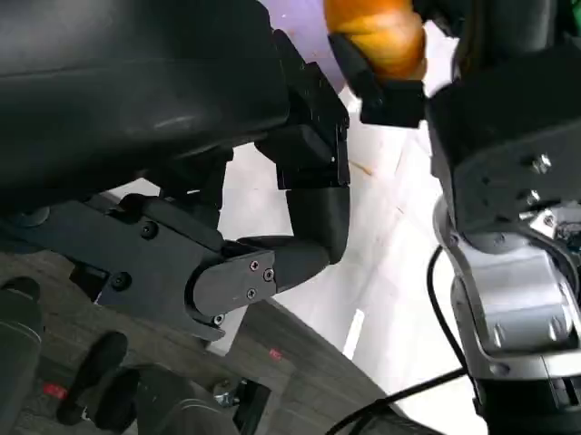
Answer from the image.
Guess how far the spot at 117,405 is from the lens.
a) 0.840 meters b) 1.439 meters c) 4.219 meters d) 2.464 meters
a
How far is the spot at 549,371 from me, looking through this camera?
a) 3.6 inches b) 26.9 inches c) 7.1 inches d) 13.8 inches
c
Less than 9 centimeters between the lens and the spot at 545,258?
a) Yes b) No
b
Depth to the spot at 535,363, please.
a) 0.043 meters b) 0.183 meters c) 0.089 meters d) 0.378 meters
b
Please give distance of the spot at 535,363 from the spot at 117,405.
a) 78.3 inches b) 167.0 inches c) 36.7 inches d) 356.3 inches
c
